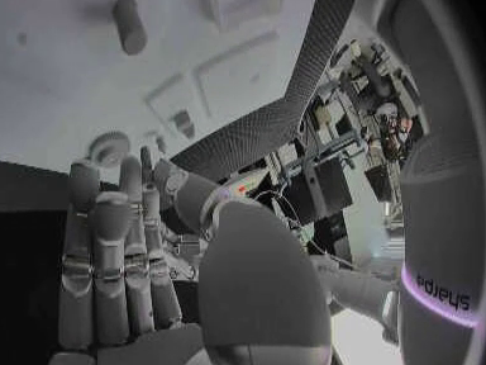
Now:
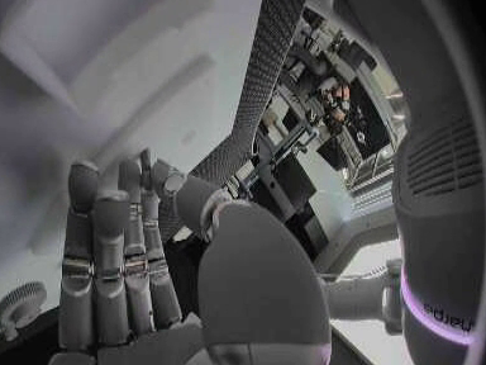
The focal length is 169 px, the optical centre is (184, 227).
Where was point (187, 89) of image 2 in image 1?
[261, 47]
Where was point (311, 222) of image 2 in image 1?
[341, 242]
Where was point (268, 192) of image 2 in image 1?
[307, 186]
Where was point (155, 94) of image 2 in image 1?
[244, 42]
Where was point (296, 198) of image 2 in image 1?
[332, 202]
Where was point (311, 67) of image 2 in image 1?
[375, 86]
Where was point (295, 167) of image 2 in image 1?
[338, 174]
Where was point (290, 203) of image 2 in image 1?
[325, 204]
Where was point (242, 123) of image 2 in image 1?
[293, 95]
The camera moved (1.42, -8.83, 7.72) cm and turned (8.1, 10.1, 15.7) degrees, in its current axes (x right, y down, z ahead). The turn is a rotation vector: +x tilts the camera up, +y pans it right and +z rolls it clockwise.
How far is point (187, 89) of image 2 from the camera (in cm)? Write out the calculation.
Match in image 1: (261, 47)
Lens distortion: too large to triangulate
Depth ≈ 10.9 cm
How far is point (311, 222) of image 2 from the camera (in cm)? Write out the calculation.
Match in image 1: (341, 242)
Lens distortion: too large to triangulate
Depth ≈ 299.5 cm
